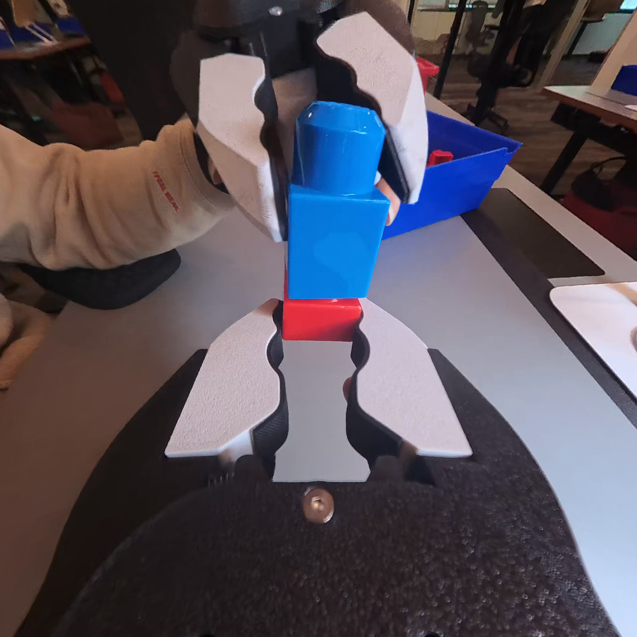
Comparing the blue block near (334, 241) with the grey table near (448, 327), the object at greater depth is the grey table.
The camera depth at the point at (629, 80) is 147.5cm.
The point at (211, 327) appears at a camera distance of 29.8cm.
Along the camera's viewing axis, the red block near (320, 320) is 11.0cm out.
The point at (523, 138) is at a depth of 293.7cm.
